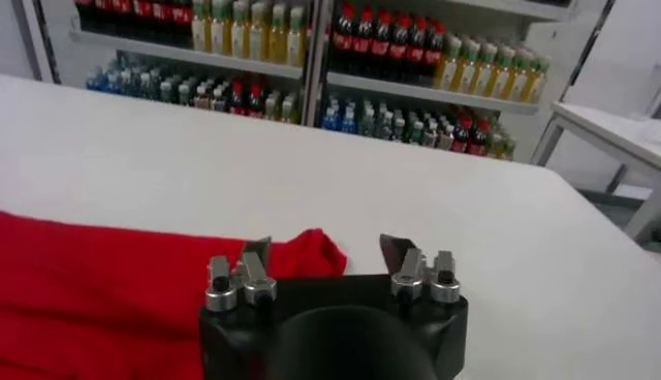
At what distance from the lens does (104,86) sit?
1.380m

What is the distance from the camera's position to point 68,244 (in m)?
0.308

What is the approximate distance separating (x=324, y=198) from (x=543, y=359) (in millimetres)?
280

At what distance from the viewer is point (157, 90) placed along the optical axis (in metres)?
1.407

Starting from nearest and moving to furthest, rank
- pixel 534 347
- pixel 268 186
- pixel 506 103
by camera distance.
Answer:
pixel 534 347 → pixel 268 186 → pixel 506 103

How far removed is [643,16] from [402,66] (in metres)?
1.421

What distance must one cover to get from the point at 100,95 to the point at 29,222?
37.0 cm

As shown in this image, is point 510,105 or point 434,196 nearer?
point 434,196

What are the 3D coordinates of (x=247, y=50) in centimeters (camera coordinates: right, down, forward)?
(-33.7, -55.7, 132.2)

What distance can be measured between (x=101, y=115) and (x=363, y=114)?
108.6 cm

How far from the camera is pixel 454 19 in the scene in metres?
1.529

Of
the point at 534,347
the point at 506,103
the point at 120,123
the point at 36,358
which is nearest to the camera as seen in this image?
the point at 36,358

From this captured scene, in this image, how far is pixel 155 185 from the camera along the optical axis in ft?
1.345

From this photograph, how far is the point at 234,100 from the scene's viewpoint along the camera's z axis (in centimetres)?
139.8

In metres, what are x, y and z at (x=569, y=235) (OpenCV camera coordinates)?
(0.318, 0.057, 0.459)

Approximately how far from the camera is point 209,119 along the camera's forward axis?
59.3 cm

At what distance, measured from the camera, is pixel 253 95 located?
1406mm

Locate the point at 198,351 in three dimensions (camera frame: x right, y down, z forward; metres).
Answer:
(-0.098, 0.114, 0.246)

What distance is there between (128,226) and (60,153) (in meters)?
0.191

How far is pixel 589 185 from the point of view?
2.242m

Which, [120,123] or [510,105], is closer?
[120,123]

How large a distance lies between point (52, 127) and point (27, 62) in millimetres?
2054

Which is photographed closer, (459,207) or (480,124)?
(459,207)
